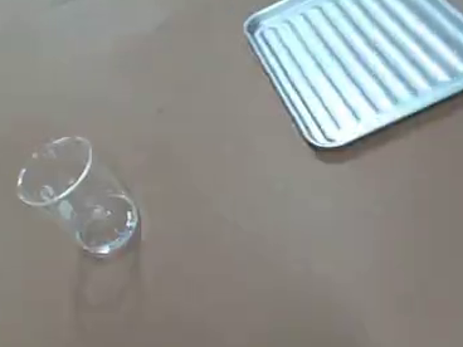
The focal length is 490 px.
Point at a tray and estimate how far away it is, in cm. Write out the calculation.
Pixel: (360, 50)
Opposite edges: (278, 91), (452, 6)
Span in the image = √((452 − 278)² + (91 − 6)²) = 194 px
Real span ≈ 20.1 cm
Depth = focal length × real span ÷ span in the image = 490 × 20.1 ÷ 194 = 50.8 cm
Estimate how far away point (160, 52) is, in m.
0.66
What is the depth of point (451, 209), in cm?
39.4
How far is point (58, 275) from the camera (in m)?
0.49
